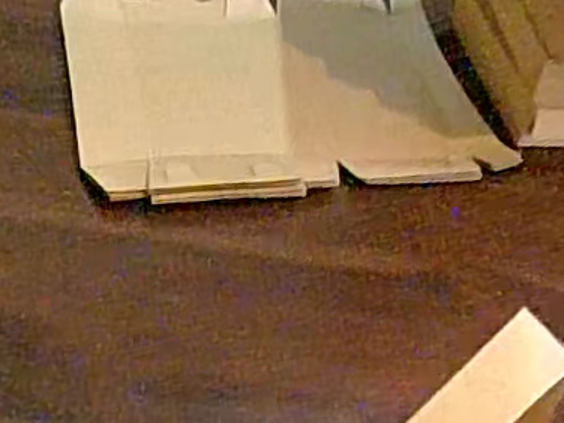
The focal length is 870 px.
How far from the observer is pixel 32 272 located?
537 millimetres

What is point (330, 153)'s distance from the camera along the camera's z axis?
64.5cm

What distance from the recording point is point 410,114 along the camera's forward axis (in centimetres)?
69.4

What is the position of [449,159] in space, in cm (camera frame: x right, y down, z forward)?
(12.6, -3.9, 65.5)

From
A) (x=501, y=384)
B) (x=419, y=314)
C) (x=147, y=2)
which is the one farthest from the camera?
(x=147, y=2)

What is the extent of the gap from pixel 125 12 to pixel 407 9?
25.7 centimetres

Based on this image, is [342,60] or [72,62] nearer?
[72,62]

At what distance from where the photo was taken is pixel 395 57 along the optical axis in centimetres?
74.0

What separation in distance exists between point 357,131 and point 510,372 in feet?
1.185

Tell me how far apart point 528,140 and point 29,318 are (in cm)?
40.5

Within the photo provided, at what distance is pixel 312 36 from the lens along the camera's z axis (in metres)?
0.744

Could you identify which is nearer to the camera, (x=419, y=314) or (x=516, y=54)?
(x=419, y=314)

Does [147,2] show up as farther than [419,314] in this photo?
Yes

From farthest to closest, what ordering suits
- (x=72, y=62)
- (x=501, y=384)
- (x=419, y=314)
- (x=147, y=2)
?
(x=147, y=2)
(x=72, y=62)
(x=419, y=314)
(x=501, y=384)

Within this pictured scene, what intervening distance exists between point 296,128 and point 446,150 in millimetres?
115

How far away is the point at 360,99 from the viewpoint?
70.1cm

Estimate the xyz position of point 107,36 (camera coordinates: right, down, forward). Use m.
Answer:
(-0.137, -0.137, 0.670)

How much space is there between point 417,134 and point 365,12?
160mm

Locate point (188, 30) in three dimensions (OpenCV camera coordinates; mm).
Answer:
(-78, -151, 713)

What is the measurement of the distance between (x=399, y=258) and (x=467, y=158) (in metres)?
0.126

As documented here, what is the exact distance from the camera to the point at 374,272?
559 mm

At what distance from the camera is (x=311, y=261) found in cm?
56.8

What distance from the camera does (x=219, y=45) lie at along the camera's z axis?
0.712m
